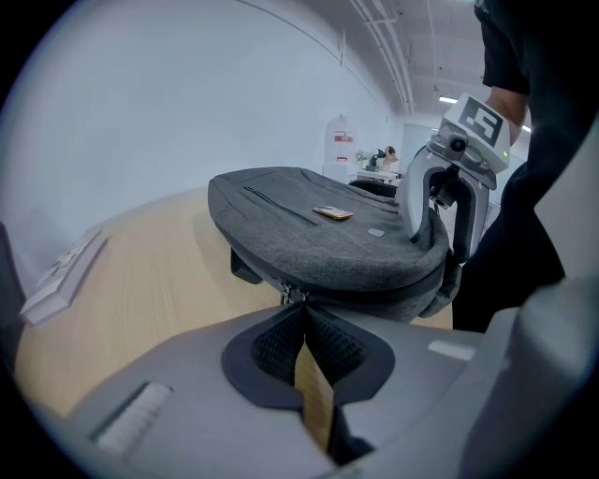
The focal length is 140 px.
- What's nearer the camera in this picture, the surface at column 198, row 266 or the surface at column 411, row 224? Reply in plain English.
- Between the surface at column 198, row 266 and the surface at column 411, row 224, the lens is nearest to the surface at column 411, row 224.
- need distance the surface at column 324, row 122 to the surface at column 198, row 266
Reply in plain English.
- The real-world distance between the surface at column 324, row 122 and the surface at column 198, row 266 is approximately 62.3 inches.
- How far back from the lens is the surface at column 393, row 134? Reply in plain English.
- The surface at column 393, row 134 lies at roughly 91.2 inches from the camera.
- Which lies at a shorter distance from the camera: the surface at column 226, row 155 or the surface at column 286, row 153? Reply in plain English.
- Looking at the surface at column 226, row 155 and the surface at column 286, row 153, what sits nearer the lens is the surface at column 226, row 155.
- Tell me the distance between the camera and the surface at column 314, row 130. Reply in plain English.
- The estimated depth of the surface at column 314, row 130 from the camera is 44.3 inches.
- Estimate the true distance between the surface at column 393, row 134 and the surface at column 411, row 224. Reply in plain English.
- Taking depth into account, the surface at column 393, row 134 and the surface at column 411, row 224 are 142.6 inches apart.
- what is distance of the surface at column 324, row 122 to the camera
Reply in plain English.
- The surface at column 324, row 122 appears at a camera distance of 45.7 inches.
